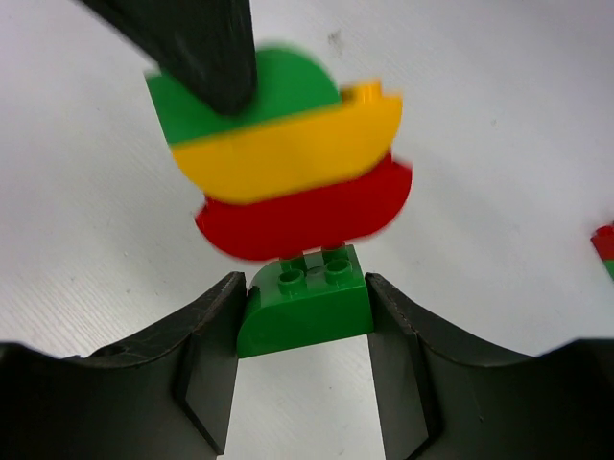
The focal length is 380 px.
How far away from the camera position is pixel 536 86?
30.3 centimetres

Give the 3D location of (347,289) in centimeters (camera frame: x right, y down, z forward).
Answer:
(1.4, 2.0, 12.1)

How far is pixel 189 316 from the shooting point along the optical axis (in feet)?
0.323

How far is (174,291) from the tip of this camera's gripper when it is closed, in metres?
0.147

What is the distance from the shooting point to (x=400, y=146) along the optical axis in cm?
28.9

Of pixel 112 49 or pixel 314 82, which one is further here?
pixel 112 49

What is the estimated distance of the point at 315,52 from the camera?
296 millimetres

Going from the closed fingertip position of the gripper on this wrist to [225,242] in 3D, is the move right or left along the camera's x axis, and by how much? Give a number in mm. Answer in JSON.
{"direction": "left", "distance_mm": 24}

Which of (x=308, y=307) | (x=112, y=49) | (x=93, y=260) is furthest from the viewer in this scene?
(x=112, y=49)

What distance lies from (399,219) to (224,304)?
0.193m

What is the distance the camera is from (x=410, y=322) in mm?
92

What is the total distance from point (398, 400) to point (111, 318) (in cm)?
22.8

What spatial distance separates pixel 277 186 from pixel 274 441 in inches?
8.35

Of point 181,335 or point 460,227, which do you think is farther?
point 460,227

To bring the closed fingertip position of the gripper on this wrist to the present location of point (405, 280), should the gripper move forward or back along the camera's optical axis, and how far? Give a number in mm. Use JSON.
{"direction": "forward", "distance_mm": 125}

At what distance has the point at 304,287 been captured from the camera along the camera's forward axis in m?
0.127

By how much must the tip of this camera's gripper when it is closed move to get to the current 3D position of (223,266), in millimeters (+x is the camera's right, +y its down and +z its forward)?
(-57, 6, 119)

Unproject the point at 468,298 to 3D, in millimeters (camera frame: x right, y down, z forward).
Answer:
(121, 51, 275)

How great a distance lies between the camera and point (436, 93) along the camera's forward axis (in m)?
0.297

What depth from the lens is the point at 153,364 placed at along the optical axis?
6.5 centimetres

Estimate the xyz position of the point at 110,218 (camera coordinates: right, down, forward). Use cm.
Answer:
(-13.7, -0.7, 26.8)

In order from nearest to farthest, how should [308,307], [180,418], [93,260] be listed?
[180,418], [308,307], [93,260]

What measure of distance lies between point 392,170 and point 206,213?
0.056m

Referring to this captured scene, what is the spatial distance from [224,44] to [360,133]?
0.137ft

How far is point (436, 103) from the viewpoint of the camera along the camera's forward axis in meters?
0.296

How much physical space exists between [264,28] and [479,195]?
212mm

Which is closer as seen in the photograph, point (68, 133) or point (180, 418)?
point (180, 418)
